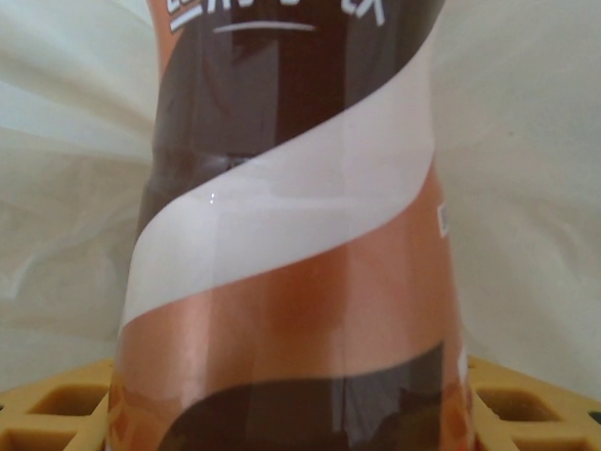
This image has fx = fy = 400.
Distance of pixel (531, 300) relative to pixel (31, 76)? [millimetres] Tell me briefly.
Estimated: 204 mm.
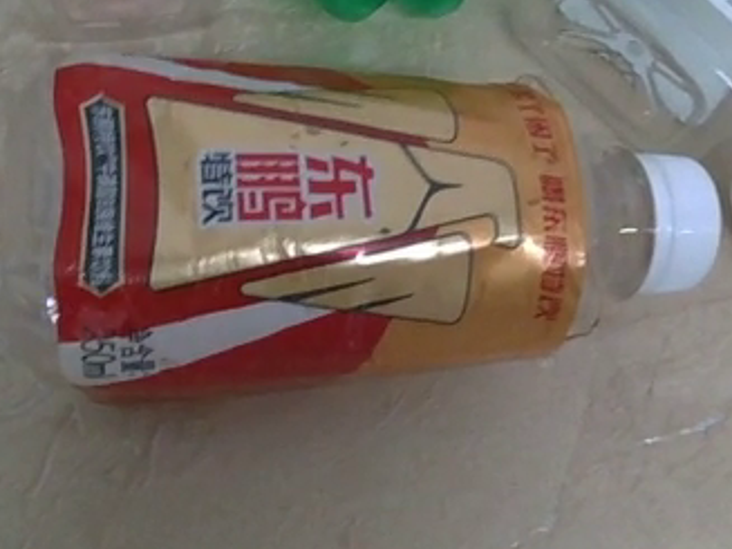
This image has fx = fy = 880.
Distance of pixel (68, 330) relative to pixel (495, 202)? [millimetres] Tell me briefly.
Estimated: 72 mm.
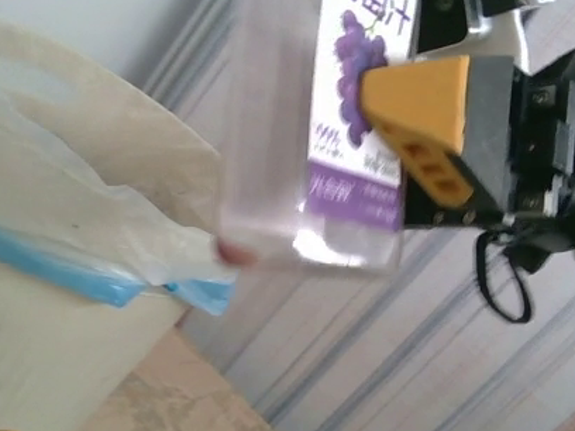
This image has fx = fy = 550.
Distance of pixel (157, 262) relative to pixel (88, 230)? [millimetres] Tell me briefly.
Estimated: 45 mm.
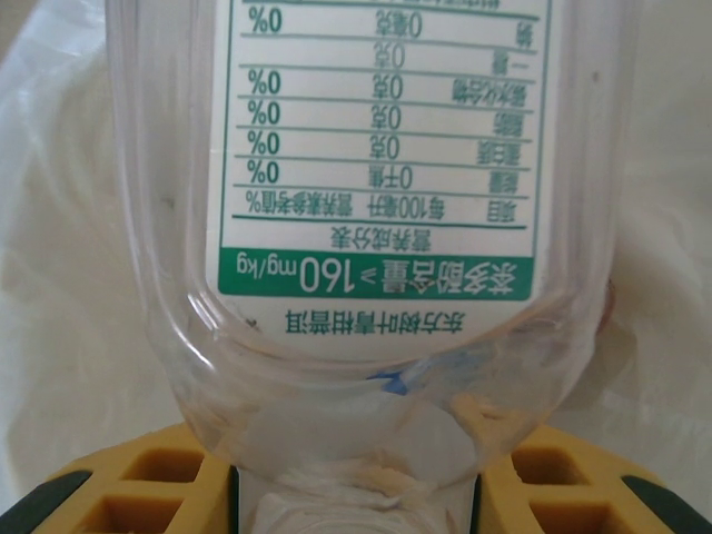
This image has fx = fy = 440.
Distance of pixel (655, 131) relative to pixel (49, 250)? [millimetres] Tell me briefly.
Estimated: 241 mm.
